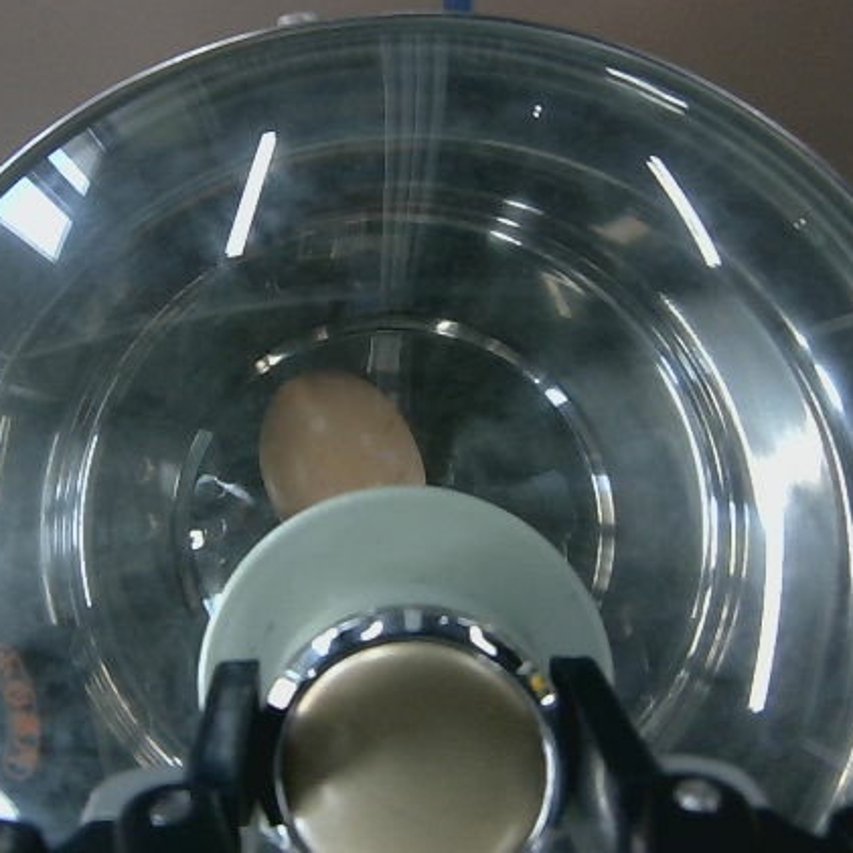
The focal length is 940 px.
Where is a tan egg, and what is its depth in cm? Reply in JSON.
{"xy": [335, 438], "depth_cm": 25.1}
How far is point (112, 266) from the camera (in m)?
0.214
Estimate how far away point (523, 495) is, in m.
0.279
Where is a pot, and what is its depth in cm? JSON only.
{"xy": [641, 331], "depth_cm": 25.5}
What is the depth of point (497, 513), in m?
0.160
